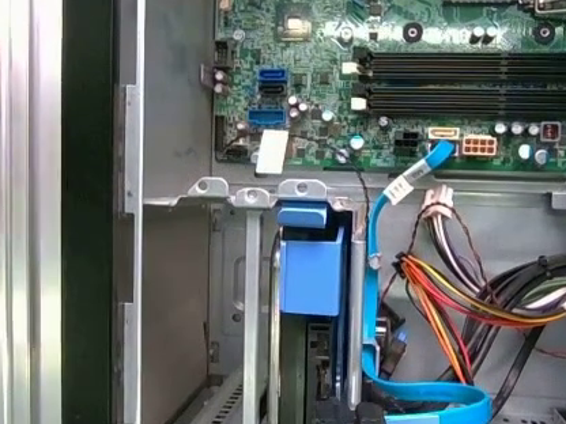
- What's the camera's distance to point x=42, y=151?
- 0.380 metres.
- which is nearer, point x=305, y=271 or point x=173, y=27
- Point x=305, y=271.
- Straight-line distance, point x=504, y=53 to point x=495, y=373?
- 0.192 metres.
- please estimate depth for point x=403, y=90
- 0.312 metres.
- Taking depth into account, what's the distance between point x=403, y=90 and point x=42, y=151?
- 0.248 metres.
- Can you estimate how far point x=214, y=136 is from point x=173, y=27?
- 0.078 metres.
